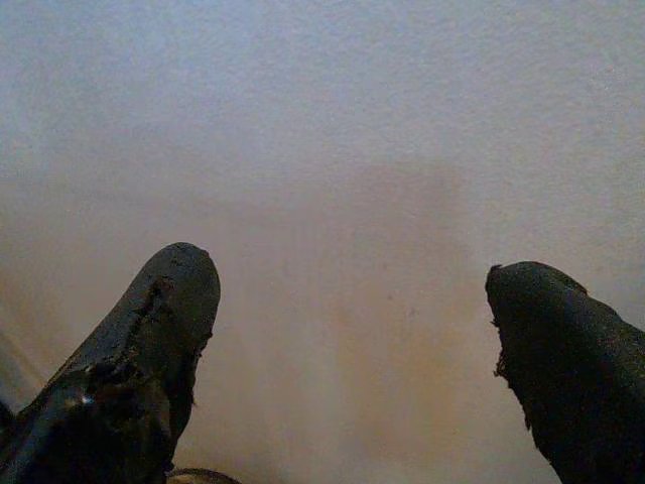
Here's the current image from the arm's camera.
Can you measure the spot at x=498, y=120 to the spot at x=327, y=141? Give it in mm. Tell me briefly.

Between the spot at x=498, y=120 and the spot at x=327, y=141, the distance is 86 millimeters.

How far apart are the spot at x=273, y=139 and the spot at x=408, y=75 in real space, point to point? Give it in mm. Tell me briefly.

Between the spot at x=273, y=139 and the spot at x=408, y=75, the distance is 82 millimeters.

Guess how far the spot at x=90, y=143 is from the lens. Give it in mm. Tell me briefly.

The depth of the spot at x=90, y=143 is 274 millimeters.

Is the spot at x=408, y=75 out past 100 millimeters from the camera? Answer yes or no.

yes

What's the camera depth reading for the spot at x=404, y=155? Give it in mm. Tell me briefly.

In camera coordinates, the spot at x=404, y=155 has a depth of 214 millimeters.

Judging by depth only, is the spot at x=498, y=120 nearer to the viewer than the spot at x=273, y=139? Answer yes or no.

yes

